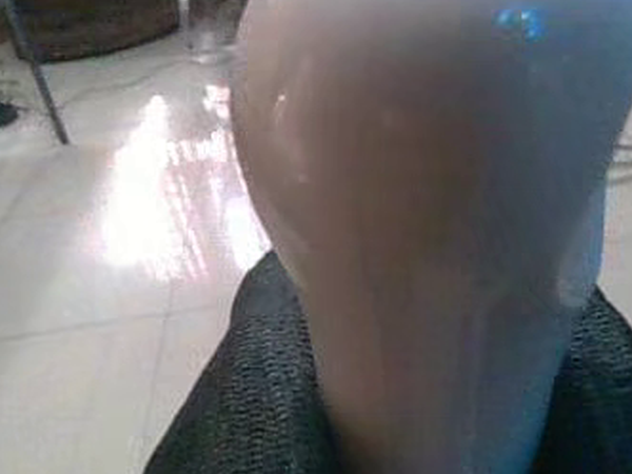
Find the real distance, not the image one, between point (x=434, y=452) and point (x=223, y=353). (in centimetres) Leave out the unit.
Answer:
2.2
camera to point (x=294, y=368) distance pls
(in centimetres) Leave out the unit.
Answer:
6.6
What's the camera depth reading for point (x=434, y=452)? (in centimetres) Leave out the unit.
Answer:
6.1
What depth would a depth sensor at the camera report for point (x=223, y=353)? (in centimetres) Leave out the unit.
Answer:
7.2
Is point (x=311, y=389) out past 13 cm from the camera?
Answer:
No
